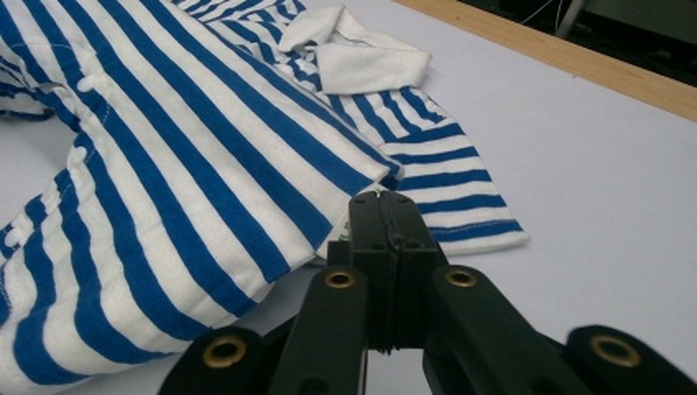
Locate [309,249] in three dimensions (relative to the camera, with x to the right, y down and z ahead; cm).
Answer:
(-1.2, 1.7, 11.7)

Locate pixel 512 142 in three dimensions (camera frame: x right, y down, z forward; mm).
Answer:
(109, -36, 236)

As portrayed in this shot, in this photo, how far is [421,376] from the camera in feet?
0.465

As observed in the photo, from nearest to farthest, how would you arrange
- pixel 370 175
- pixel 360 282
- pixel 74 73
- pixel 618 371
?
pixel 618 371, pixel 360 282, pixel 370 175, pixel 74 73

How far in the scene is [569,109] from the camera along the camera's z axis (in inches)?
10.30

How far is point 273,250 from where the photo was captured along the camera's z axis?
0.366ft

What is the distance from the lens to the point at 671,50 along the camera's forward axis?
1.486m

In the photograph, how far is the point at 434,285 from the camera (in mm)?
68

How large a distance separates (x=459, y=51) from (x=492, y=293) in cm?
29.0

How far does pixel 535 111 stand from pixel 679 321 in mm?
155

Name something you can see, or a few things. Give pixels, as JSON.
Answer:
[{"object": "garment", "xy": [204, 165]}]

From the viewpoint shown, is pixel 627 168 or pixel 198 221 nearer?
pixel 198 221

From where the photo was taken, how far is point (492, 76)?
285 mm

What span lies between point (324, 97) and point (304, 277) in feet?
0.448

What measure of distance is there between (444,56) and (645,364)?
0.955ft

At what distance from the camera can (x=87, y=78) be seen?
0.621ft

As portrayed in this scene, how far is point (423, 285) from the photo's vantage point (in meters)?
0.075

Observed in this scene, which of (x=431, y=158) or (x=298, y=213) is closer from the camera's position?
(x=298, y=213)
